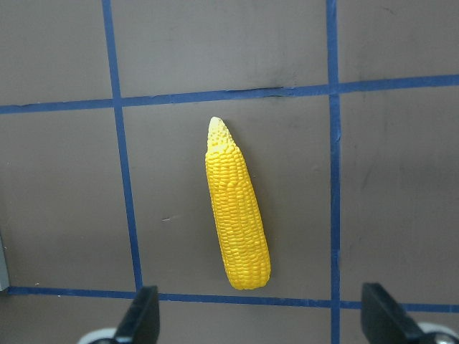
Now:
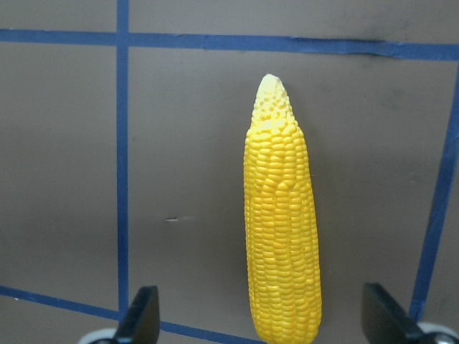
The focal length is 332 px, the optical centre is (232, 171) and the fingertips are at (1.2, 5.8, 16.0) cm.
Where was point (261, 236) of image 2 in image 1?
[222, 218]
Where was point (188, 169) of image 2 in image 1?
[172, 183]
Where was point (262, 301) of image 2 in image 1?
[230, 260]
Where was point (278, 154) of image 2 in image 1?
[225, 165]
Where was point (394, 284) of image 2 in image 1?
[317, 239]
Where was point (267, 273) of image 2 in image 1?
[229, 241]
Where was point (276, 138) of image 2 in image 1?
[222, 156]
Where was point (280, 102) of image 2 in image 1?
[222, 133]
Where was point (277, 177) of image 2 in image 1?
[226, 179]
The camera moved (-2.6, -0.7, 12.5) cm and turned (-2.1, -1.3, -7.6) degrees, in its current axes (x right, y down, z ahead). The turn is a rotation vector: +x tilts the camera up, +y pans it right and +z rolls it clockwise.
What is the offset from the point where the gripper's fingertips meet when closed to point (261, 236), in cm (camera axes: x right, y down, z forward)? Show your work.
Match in image 1: (222, 218)
Lens distortion: small
With the camera's turn undone = (222, 218) rotated by (2.1, 1.3, 7.6) degrees = (224, 204)
Parallax in x = 224 - 261 = -37 px
Pixels from centre = 224 - 232 = -8 px
Depth = (focal length * move right - pixels from centre * move ahead) / parallax = (332 * (-2.6) - (-8) * 12.5) / (-37) = (-863.2 - (-100)) / (-37) = -763.2 / (-37) = 20.6 cm
Right of the camera = (x - centre x) * depth / focal length = (261 - 232) * 20.6 / 332 = 1.8 cm
Down from the camera = (y - centre y) * depth / focal length = (236 - 171) * 20.6 / 332 = 4.0 cm
From the fingertips = (right, down, depth) - fingertips = (1.8, 4.0, 20.6) - (1.2, 5.8, 16.0) = (0.6, -1.8, 4.6) cm
Between the fingers? no
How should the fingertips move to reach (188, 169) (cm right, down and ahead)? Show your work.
Match in image 1: (172, 183)
Lens distortion: small
With the camera's turn undone = (172, 183) rotated by (2.1, 1.3, 7.6) degrees = (179, 163)
Parallax in x = 179 - 188 = -9 px, too small to triangulate
Estimated depth: about 26.1 cm
Right of the camera = (x - centre x) * depth / focal length = (188 - 232) * 26.1 / 332 = -3.5 cm
Down from the camera = (y - centre y) * depth / focal length = (169 - 171) * 26.1 / 332 = -0.2 cm
From the fingertips = (right, down, depth) - fingertips = (-3.5, -0.2, 26.1) - (1.2, 5.8, 16.0) = (-4.7, -6.0, 10.1) cm
Between the fingers? no
